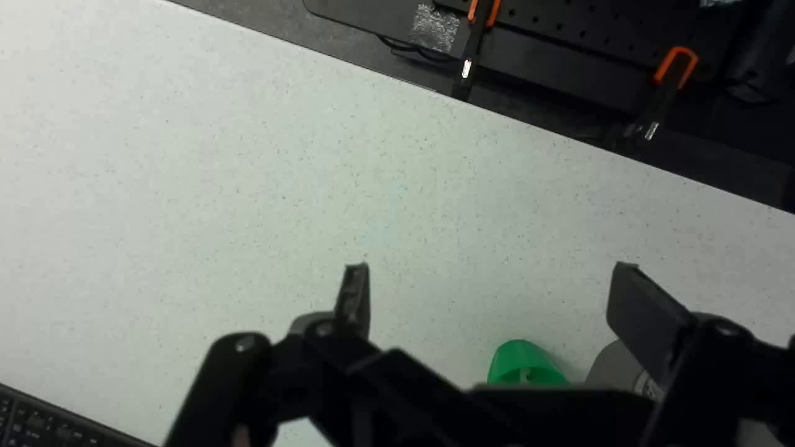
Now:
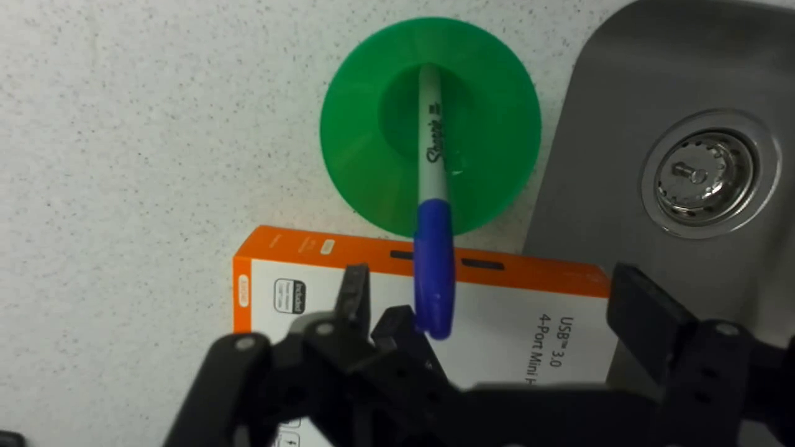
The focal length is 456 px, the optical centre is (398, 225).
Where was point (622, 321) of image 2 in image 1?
on the gripper
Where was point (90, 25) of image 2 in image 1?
hidden
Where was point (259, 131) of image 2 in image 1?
[433, 352]
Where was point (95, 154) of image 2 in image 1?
hidden
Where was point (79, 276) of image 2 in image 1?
hidden
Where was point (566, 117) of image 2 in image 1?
[590, 377]
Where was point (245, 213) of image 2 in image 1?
hidden
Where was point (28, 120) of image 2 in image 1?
hidden
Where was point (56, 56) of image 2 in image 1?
hidden
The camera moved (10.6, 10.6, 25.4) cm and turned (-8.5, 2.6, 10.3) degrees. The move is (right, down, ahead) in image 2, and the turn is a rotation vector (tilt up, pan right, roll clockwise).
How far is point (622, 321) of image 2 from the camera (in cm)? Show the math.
In image 1: it moves with the camera, so can't triangulate
Depth by eye ≈ 15.2 cm
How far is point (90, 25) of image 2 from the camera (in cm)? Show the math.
In image 1: hidden, so can't triangulate
Depth by eye ≈ 22.8 cm
